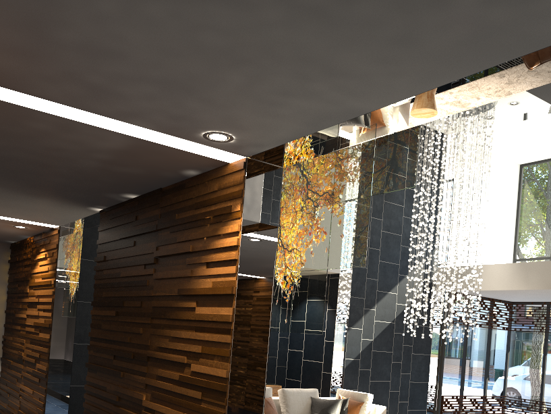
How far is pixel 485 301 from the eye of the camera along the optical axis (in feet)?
41.7

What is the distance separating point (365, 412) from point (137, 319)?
181 inches

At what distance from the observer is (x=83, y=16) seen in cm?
244

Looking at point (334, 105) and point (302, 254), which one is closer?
point (334, 105)

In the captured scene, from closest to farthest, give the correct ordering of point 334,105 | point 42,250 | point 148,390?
point 334,105, point 148,390, point 42,250

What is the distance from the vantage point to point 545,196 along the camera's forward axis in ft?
43.5

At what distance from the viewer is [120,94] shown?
3174 mm

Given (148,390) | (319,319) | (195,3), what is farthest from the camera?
(319,319)

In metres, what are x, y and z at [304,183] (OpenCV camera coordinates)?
(0.26, -0.20, 5.53)

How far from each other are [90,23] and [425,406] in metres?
10.6

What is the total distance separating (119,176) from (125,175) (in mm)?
79

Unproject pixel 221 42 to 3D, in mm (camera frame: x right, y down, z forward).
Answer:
(-225, -655, 2570)

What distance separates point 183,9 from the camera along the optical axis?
92.3 inches

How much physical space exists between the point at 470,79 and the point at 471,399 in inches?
427

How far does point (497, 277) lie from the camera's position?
11093 mm

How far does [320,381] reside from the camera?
10093 mm

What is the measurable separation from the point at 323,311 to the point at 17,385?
563 cm

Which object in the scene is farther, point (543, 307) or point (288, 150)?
point (543, 307)

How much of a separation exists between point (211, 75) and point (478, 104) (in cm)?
128

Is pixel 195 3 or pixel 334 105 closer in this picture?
pixel 195 3

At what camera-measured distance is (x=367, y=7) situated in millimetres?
2256

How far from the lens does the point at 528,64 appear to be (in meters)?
2.57

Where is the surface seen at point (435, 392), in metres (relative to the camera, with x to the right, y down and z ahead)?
(3.27, 3.73, 11.46)
